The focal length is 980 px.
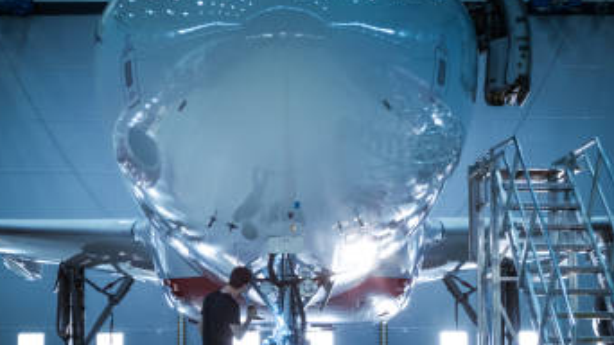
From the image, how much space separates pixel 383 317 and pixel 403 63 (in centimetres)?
445

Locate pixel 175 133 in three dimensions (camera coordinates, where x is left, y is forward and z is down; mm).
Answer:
(713, 5297, -208)

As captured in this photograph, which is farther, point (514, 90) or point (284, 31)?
point (514, 90)

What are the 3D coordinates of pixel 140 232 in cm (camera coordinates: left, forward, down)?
(152, 895, 55)

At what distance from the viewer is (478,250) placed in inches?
294

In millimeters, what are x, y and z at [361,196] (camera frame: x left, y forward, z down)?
(-304, 5442, 135)

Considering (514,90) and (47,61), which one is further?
(47,61)

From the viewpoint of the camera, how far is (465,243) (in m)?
9.53

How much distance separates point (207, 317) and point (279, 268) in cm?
55

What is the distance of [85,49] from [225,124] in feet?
42.4

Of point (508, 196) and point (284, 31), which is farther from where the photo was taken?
point (508, 196)

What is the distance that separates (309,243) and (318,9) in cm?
137

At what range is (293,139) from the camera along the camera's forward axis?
5.05 metres

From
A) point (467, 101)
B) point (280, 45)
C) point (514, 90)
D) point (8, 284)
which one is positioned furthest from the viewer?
point (8, 284)

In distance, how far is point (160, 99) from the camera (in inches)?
209

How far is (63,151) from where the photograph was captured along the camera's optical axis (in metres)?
17.0

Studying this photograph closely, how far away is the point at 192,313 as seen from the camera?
28.2 ft

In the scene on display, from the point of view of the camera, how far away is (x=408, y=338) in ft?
54.1

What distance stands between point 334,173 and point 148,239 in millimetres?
3306

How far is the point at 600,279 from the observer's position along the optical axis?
23.0 ft

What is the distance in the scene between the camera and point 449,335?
54.7 ft

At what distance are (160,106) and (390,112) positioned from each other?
1242 millimetres

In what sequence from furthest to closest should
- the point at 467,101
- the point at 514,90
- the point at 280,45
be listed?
1. the point at 514,90
2. the point at 467,101
3. the point at 280,45
